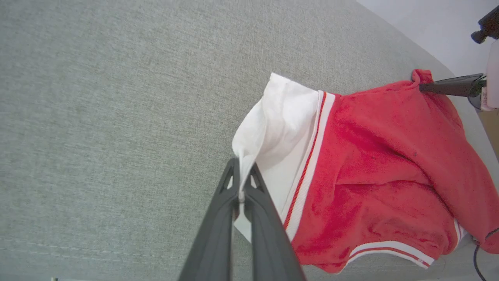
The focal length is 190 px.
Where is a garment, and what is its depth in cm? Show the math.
Position in the image: (375, 173)
Edges: (363, 91), (368, 253)
Size in the image = sqrt((368 - 363)^2 + (253 - 91)^2) = 162 px
Actual size ≈ 17.4 cm
Distance from the camera = focal length * actual size / size in the image = 190 * 17.4 / 162 = 20.4 cm
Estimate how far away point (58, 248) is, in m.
0.113
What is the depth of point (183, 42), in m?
0.160
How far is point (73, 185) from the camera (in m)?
0.119
